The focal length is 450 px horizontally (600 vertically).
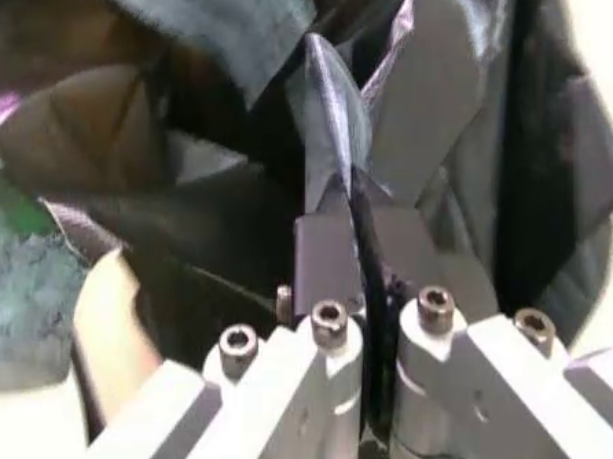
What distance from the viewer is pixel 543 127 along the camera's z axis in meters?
0.219

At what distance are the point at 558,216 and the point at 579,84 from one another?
1.91 inches

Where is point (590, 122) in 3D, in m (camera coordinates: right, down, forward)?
(0.132, -0.037, 0.207)

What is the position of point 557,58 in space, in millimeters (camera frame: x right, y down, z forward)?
(124, -64, 218)

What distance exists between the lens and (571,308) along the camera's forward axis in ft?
0.706

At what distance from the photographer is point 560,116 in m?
0.215

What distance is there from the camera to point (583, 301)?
8.42 inches

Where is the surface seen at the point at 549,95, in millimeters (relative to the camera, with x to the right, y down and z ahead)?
(119, -50, 218)

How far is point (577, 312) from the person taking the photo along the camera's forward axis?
0.215 meters

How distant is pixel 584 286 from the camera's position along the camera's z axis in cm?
21.3

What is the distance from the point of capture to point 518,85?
0.743 feet

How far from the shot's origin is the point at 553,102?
0.217 meters

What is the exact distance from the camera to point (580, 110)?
210 millimetres
